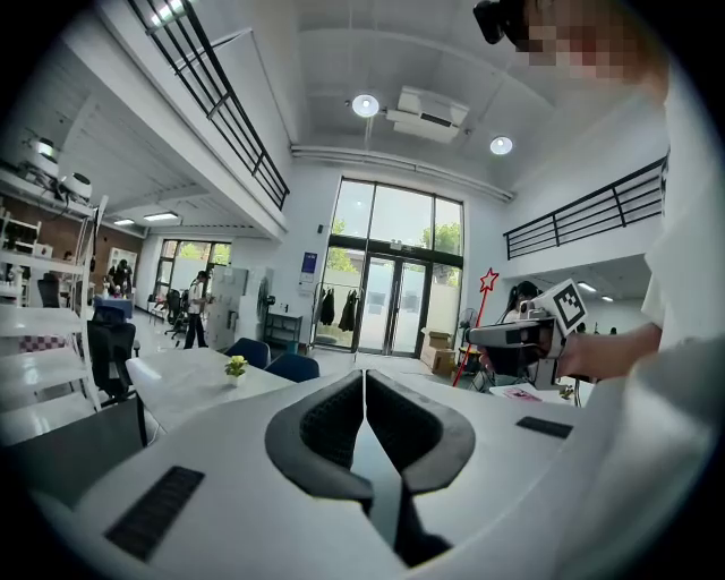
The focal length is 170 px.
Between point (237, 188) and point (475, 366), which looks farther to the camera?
point (475, 366)

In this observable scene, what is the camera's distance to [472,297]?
4.236 metres

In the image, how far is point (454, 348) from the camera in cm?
428.4

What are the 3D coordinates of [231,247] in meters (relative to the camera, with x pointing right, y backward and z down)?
(-3.614, -3.994, -1.120)

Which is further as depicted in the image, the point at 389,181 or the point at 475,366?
the point at 389,181

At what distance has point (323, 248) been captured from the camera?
4118 millimetres

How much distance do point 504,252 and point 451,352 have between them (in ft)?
12.234

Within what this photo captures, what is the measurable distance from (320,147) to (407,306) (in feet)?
16.187

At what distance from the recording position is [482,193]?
4.508 meters

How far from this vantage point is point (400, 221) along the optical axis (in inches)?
182.76

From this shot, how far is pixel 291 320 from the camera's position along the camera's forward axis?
380.9 cm

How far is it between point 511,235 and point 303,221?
6255mm

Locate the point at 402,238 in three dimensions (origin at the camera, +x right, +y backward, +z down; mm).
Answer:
(1114, -4588, -1380)

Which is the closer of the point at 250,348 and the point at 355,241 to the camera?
the point at 250,348

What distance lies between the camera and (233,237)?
4.015m

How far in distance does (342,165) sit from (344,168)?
114 mm

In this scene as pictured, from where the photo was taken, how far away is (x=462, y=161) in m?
4.173

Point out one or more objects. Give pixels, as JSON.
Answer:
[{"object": "star stick", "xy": [485, 288]}]
